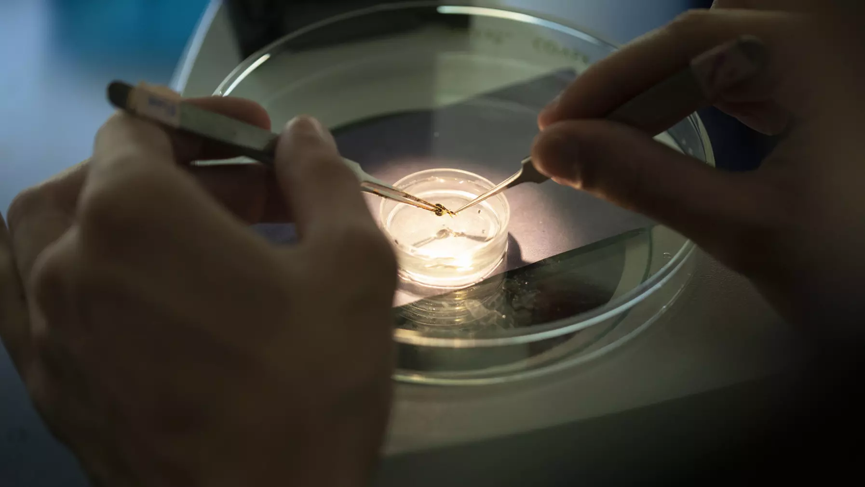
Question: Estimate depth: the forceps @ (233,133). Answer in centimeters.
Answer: 25.4 cm

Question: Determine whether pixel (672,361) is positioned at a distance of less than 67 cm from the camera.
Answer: yes

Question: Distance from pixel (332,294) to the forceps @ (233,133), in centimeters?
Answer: 7.6 cm

